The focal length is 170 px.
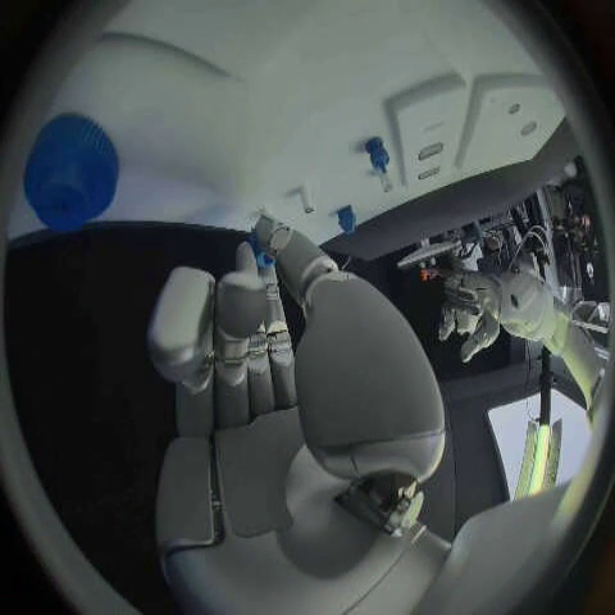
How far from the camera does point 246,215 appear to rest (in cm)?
15.1

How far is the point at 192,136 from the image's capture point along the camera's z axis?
0.199 ft

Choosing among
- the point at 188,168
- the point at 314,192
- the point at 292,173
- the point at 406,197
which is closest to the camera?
the point at 188,168

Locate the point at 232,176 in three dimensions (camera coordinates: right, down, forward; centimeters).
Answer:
(-4.8, -7.2, 10.0)

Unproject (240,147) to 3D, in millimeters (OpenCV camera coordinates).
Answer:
(-37, -75, 81)

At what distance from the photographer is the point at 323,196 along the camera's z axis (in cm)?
15.9

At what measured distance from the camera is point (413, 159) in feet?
0.353

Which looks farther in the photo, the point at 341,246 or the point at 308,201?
the point at 341,246

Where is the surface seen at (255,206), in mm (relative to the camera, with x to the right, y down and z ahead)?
(-43, -73, 143)

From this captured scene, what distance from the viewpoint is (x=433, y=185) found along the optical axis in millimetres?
159

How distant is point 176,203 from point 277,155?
0.257 feet

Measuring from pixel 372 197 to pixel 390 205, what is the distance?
50mm

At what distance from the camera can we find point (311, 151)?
0.100m

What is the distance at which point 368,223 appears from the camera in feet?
0.849

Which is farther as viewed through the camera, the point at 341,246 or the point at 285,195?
the point at 341,246

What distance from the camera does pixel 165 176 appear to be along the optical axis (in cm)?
7.3

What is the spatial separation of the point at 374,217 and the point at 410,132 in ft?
0.538

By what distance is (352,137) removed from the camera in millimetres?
93

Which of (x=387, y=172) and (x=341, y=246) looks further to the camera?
(x=341, y=246)

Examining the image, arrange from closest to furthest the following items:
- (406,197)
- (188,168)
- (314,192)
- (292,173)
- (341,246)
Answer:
(188,168)
(292,173)
(314,192)
(406,197)
(341,246)

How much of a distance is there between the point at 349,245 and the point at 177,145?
0.344m

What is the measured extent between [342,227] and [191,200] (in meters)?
0.160

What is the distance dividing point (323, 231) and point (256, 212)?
12.1 centimetres
